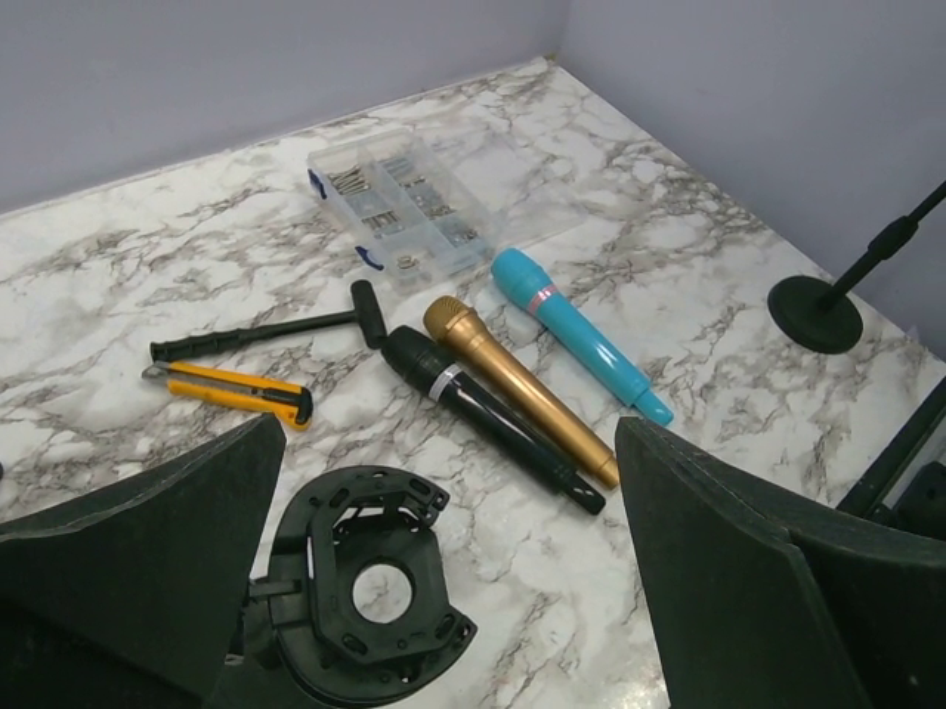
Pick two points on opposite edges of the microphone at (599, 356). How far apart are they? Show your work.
Real size: about 23.7 cm
Edges: (498, 255), (667, 424)
Size in pixels = sqrt((667 - 498)^2 + (424 - 255)^2) = 239 px
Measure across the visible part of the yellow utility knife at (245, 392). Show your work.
Real size: about 14.5 cm
Edges: (150, 365), (312, 411)
Size in pixels = sqrt((312 - 150)^2 + (411 - 365)^2) = 168 px
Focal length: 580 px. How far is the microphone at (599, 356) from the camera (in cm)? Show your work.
Depth = focal length * real size / size in pixels = 580 * 23.7 / 239 = 57.5 cm
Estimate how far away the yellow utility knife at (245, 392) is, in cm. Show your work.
Depth = focal length * real size / size in pixels = 580 * 14.5 / 168 = 50.1 cm
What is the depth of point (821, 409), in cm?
60.3
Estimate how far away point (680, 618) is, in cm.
10.6
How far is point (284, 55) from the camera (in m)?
0.647
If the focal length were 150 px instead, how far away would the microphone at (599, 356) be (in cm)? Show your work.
Depth = focal length * real size / size in pixels = 150 * 23.7 / 239 = 14.9 cm
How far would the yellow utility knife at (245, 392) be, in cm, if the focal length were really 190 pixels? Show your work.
Depth = focal length * real size / size in pixels = 190 * 14.5 / 168 = 16.4 cm
